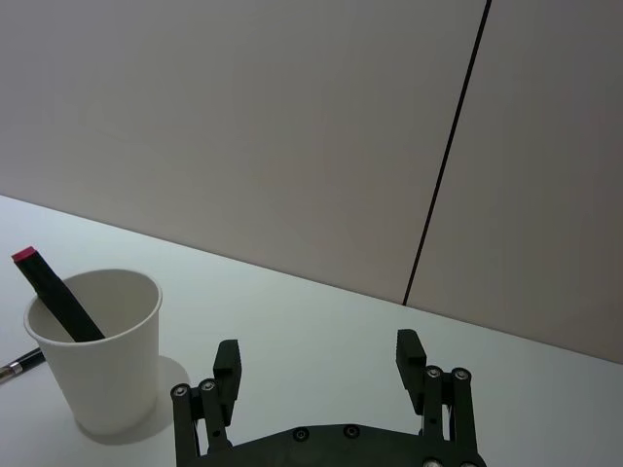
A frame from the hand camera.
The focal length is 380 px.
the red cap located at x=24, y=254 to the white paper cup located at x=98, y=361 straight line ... 93 mm
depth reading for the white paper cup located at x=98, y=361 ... 254 mm
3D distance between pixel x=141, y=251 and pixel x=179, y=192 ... 104 mm
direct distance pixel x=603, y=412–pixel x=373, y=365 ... 233 mm
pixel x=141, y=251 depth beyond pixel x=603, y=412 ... 162 mm
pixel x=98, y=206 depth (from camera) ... 586 mm
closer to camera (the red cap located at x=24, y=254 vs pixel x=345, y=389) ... The red cap located at x=24, y=254
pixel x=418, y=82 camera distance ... 377 mm
